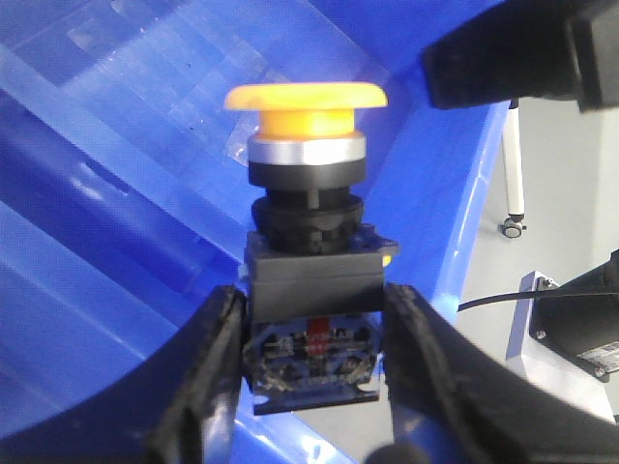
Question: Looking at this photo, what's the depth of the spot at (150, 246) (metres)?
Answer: roughly 0.206 m

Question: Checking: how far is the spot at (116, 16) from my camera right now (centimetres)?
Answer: roughly 40.9 cm

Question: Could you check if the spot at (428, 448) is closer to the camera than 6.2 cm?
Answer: no

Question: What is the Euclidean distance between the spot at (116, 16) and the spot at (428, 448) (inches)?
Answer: roughly 16.8 in

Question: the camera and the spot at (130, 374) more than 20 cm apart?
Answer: no

